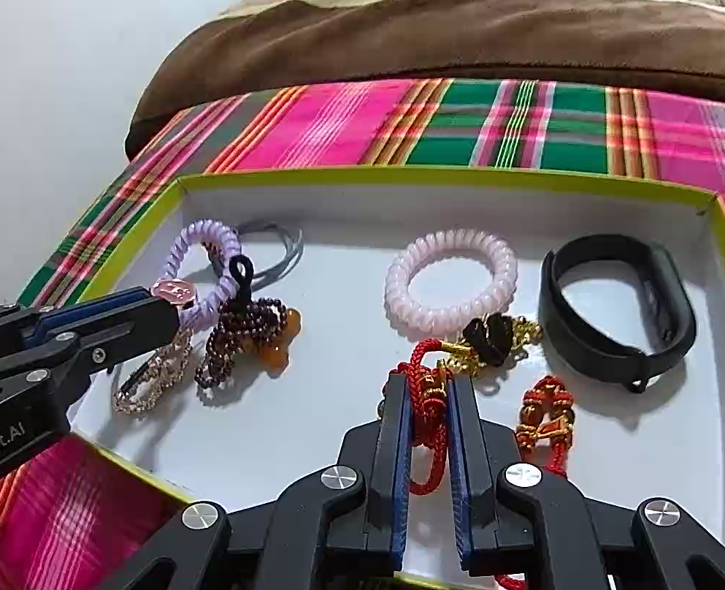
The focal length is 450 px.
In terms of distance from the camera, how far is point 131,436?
0.570ft

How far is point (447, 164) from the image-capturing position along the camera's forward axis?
0.789ft

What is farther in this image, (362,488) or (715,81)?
(715,81)

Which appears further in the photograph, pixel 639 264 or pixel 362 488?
pixel 639 264

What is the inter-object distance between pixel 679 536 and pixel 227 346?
0.518 feet

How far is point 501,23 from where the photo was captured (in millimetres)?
534

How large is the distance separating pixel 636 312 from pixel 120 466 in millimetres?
195

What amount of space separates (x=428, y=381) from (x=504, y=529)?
58mm

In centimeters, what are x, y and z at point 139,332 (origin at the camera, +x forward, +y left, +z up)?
(15.0, 8.2, -1.4)

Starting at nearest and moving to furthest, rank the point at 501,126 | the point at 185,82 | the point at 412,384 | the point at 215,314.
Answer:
the point at 412,384 < the point at 215,314 < the point at 501,126 < the point at 185,82

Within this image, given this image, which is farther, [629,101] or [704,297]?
[629,101]

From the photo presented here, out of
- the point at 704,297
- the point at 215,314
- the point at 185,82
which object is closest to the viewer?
the point at 704,297

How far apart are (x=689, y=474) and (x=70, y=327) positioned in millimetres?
213

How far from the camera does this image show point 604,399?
0.132 meters

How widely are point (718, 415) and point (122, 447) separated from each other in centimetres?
23.6

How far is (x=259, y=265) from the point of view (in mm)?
221

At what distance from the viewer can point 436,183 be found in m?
0.189

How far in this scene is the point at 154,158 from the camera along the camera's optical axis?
0.343 m

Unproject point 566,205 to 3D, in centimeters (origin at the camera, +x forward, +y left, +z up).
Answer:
(16.8, -8.3, 3.7)

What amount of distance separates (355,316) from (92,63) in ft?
5.042

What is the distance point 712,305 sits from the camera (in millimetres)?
135

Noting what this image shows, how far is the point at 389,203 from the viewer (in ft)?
0.665

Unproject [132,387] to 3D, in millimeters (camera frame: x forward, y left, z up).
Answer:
(179, 104, -41)
